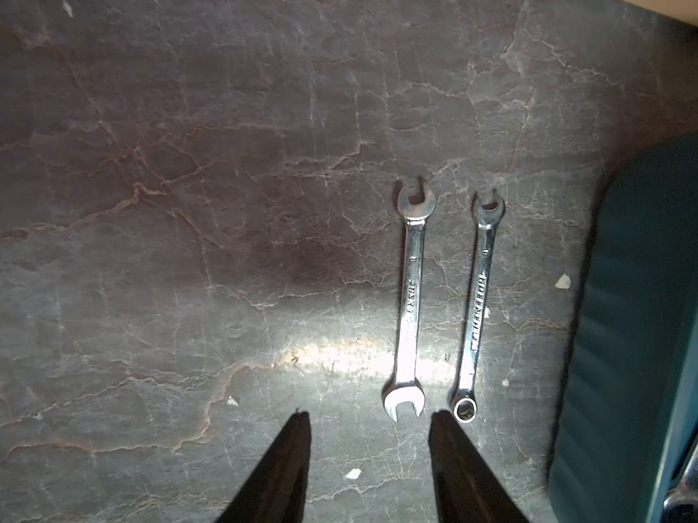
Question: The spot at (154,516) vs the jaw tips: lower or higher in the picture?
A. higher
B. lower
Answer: B

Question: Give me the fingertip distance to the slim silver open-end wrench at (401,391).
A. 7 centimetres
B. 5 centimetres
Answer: A

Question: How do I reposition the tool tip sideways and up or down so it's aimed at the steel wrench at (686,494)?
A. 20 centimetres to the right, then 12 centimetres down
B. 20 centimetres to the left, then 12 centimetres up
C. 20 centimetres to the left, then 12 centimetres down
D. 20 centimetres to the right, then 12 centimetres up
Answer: A

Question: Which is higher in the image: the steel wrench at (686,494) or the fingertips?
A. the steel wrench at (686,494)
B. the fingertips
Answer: B

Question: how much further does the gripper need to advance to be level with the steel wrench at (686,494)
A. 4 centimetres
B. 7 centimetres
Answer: A

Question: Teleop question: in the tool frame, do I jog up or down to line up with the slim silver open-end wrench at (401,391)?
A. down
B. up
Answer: A

